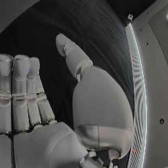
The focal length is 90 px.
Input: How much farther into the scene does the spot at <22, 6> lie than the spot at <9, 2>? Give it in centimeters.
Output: 8.2 centimeters
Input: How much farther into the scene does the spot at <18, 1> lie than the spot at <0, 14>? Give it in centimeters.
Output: 4.8 centimeters
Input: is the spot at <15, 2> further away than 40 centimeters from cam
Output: no
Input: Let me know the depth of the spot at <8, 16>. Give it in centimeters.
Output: 18.4 centimeters
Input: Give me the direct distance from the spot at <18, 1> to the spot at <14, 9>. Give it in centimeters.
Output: 2.9 centimeters
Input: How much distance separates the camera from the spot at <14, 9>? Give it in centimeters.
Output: 19.1 centimeters
